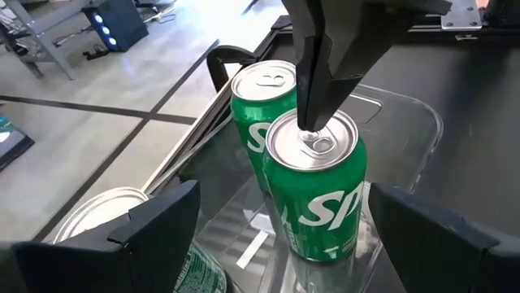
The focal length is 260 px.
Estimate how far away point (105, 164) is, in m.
1.627
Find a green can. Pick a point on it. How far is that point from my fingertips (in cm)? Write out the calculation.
Where the fingertips would meet: at (286, 194), depth ≈ 11.0 cm
Green can: at (314, 161), depth ≈ 14.2 cm
Ahead = object depth - fingertip depth = 14.2 - 11.0 = 3.2 cm
Right of the fingertips ≈ 1.8 cm
Down from the fingertips ≈ -1.2 cm
Total distance = sqrt(ahead^2 + right^2 + down^2) = sqrt(3.2^2 + 1.8^2 + (-1.2)^2) = 3.9 cm
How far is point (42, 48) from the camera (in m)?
2.568
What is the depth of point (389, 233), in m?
0.092
